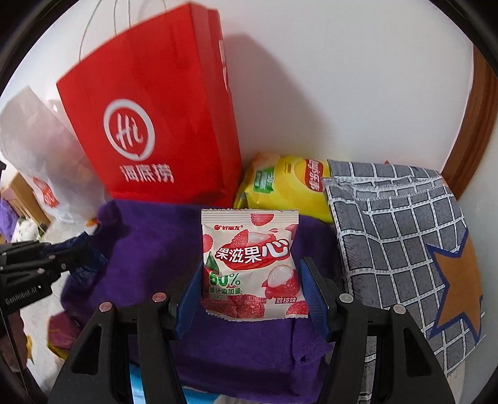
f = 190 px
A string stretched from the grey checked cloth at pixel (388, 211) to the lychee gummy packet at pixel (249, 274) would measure 22.4 cm.
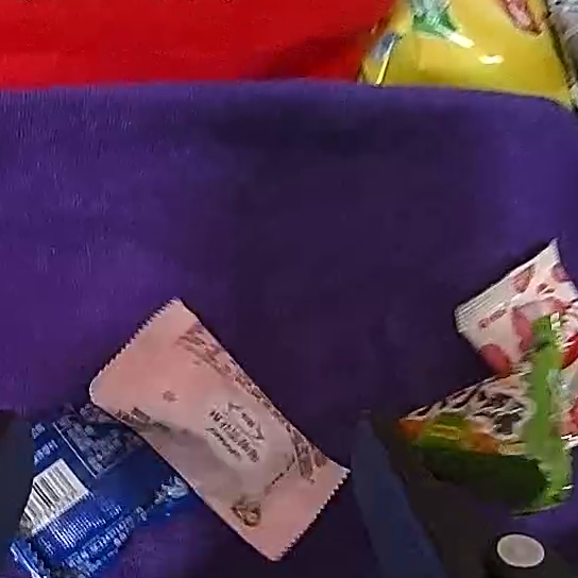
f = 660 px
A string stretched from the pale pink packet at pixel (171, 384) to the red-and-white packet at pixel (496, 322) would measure 12.7 cm.
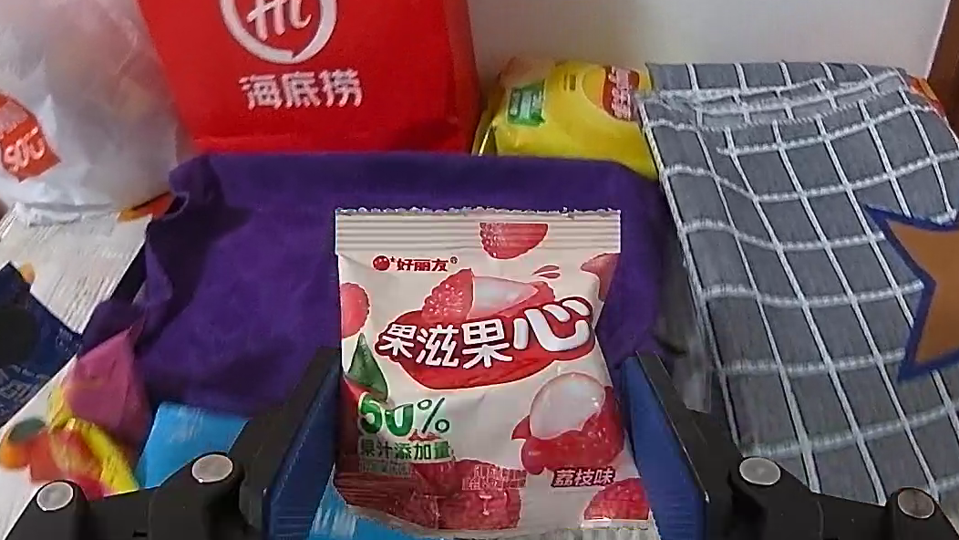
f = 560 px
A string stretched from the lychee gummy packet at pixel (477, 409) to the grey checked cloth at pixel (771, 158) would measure 33.4 cm.
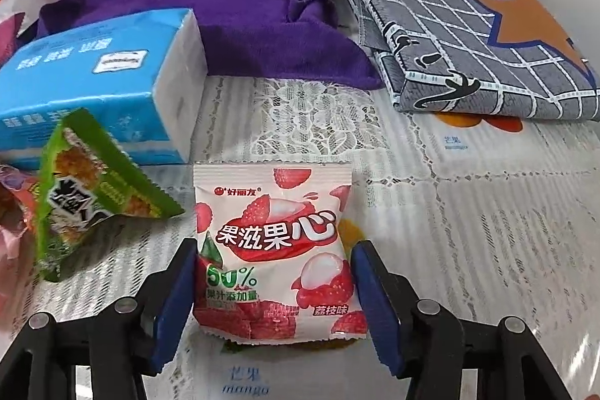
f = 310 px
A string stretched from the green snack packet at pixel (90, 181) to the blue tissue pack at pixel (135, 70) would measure 5.5 cm.
